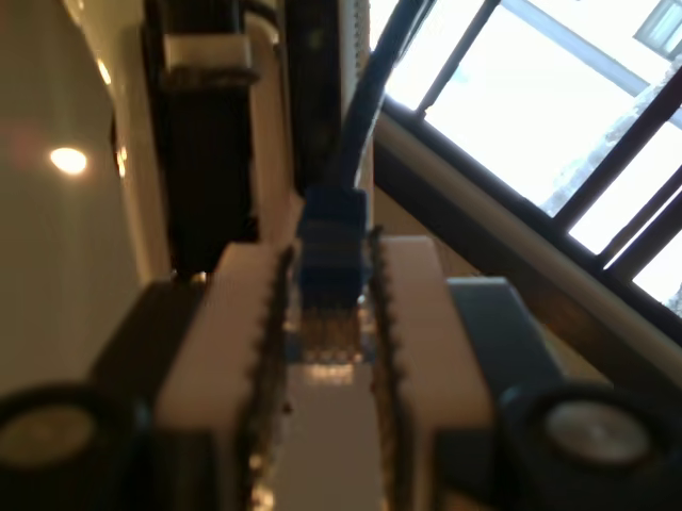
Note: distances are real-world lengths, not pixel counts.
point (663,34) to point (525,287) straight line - 3.9 ft.
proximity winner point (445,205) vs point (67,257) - Point (67,257).
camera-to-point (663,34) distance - 8.9 ft.
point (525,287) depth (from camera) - 9.4 ft.
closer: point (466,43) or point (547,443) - Point (547,443).
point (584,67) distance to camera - 9.0 ft.
